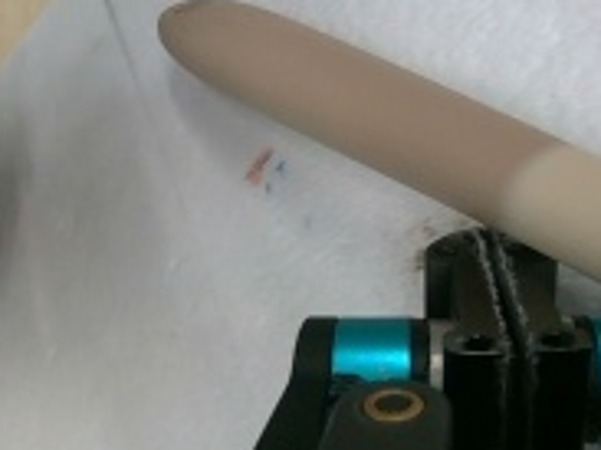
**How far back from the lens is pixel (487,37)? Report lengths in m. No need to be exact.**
approx. 0.13m

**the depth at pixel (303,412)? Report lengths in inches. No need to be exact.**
approx. 3in

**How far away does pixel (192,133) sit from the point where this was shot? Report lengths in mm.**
approx. 177mm

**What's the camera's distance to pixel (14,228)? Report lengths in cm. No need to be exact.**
approx. 22cm

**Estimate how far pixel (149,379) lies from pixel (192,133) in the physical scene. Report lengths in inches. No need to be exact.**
approx. 2in

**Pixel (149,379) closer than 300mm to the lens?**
yep

